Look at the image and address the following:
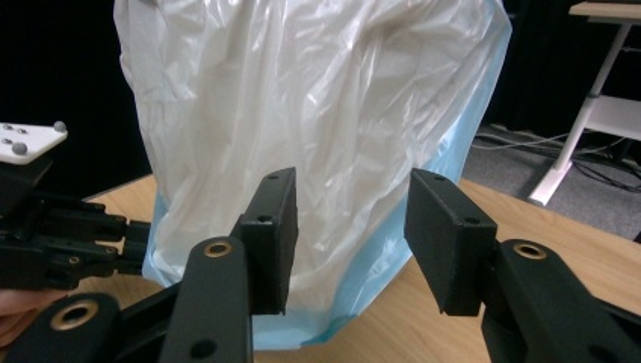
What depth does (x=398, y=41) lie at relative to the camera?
0.154m

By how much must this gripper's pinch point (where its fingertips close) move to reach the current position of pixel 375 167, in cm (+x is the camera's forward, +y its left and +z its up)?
(4.5, -1.8, 1.3)

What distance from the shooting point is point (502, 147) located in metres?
1.879

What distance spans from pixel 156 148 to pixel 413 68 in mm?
136

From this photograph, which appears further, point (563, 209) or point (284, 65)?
point (563, 209)

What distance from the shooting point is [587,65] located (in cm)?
155.3

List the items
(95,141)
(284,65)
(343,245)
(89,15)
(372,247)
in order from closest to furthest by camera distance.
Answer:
(284,65), (343,245), (372,247), (89,15), (95,141)

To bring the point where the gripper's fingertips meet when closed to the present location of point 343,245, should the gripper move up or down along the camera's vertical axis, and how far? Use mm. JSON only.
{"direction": "down", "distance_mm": 23}

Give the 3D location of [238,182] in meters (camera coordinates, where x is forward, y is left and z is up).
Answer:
(0.164, 0.041, -0.001)

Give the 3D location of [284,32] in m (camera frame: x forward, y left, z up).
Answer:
(0.126, 0.013, 0.057)

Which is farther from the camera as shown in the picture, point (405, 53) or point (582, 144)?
point (582, 144)

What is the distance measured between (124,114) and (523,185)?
1739 millimetres

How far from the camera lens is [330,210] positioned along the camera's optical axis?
0.146 metres

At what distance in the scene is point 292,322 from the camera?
16.5 centimetres

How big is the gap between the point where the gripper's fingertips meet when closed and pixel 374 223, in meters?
0.058

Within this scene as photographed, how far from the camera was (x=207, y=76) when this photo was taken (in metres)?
0.134

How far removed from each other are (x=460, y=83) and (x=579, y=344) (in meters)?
0.153

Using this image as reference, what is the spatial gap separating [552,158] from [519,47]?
61.6 centimetres

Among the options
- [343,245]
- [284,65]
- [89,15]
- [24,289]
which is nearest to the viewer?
[284,65]

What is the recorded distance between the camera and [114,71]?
1.094 meters

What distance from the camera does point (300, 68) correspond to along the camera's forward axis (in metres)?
0.130

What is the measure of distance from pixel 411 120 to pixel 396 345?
0.180 m

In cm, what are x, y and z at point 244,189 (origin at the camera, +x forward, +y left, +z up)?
(16.2, 3.7, -0.4)

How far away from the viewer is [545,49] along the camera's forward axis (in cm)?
162.3

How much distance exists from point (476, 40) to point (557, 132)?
203.3cm

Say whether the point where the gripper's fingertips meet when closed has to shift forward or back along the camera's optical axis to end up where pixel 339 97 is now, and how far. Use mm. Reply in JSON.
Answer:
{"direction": "forward", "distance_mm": 24}

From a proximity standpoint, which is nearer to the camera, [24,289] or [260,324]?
[260,324]
